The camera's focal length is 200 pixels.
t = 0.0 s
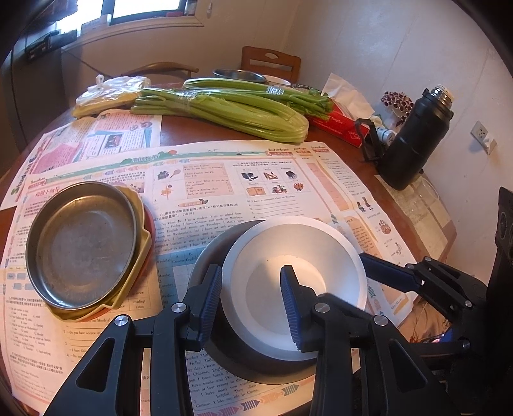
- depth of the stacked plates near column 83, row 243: 14.5 centimetres
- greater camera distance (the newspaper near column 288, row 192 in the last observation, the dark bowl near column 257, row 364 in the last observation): the newspaper
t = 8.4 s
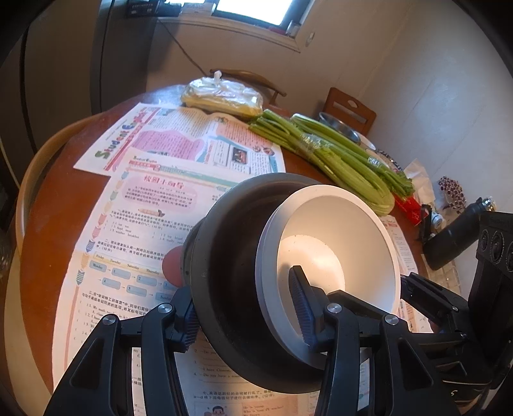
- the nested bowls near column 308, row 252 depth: 14.2 centimetres
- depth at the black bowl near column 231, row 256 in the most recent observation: 11.1 centimetres
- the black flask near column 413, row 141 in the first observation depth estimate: 30.6 centimetres
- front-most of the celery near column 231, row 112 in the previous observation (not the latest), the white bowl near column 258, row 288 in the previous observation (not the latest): the white bowl
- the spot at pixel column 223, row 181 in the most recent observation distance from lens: 30.4 centimetres
